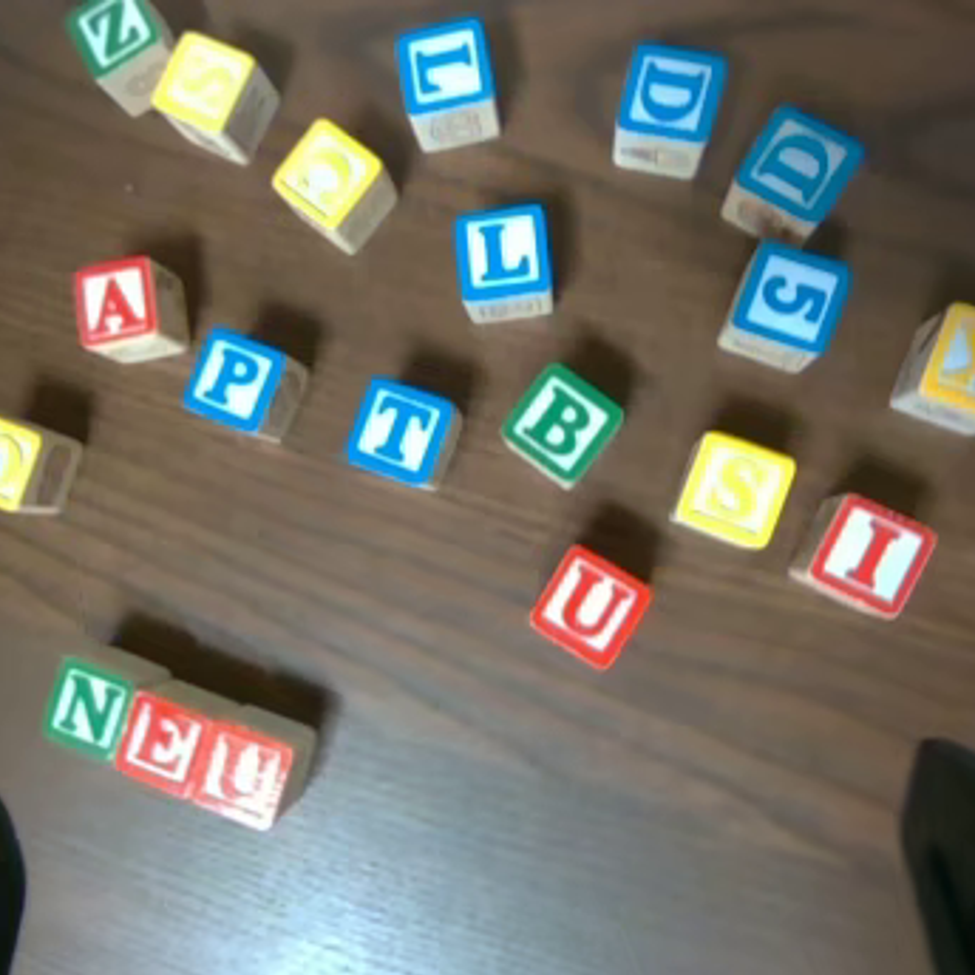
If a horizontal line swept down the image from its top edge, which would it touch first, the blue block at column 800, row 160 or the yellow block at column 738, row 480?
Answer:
the blue block
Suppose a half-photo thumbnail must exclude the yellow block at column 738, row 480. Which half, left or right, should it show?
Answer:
left
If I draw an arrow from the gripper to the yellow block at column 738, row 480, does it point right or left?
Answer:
right
